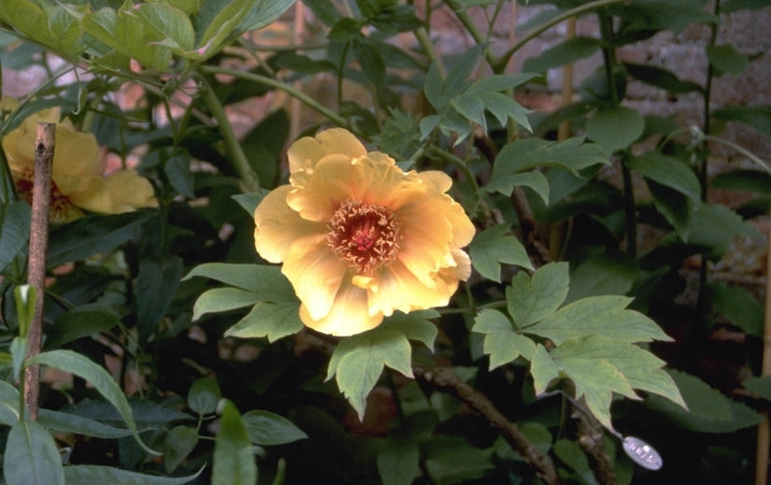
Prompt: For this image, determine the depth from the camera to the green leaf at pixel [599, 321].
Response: 32.9 in

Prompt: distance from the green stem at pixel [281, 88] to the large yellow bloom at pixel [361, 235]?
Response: 6.5 in

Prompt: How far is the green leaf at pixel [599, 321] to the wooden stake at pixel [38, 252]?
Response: 14.5 in

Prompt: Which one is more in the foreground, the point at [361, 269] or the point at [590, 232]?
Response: the point at [361, 269]

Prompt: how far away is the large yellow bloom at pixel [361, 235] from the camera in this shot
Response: 33.6 in

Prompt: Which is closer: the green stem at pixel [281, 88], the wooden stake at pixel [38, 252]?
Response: the wooden stake

